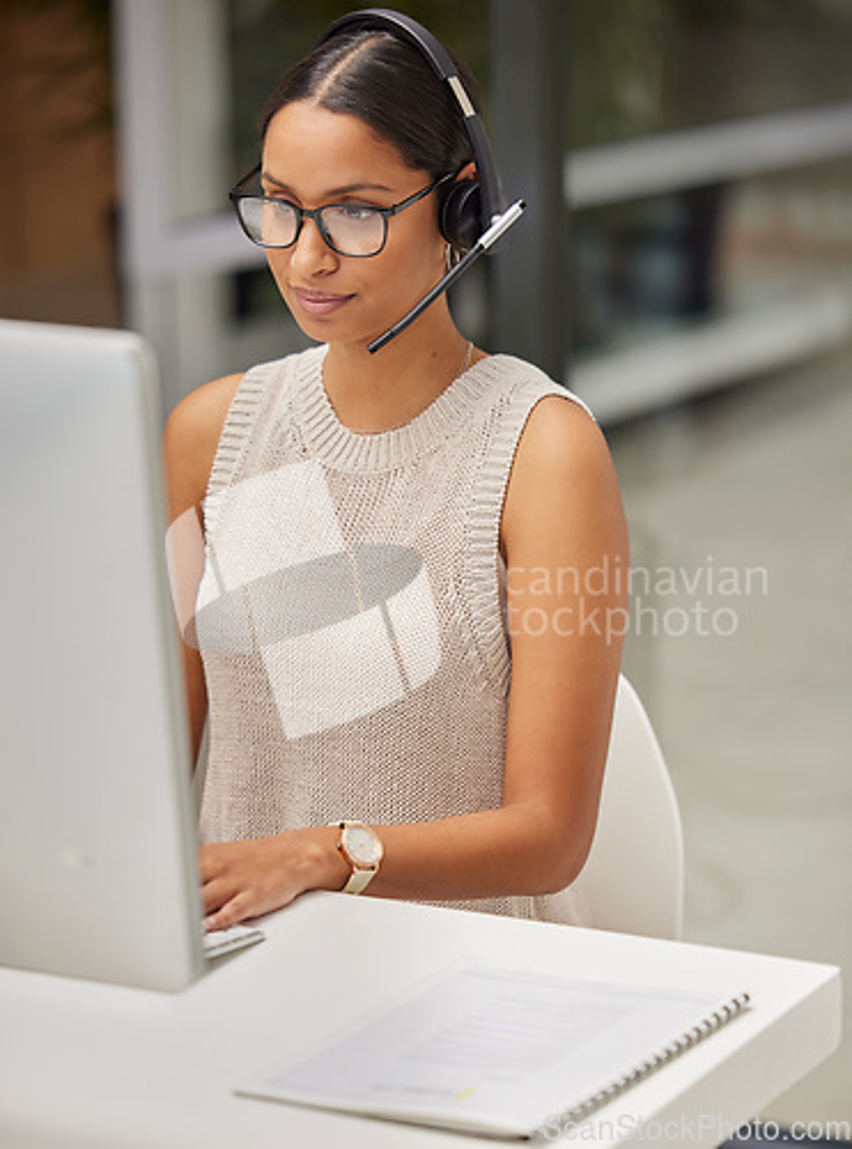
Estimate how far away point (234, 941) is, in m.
2.518
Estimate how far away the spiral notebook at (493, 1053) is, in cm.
235.9
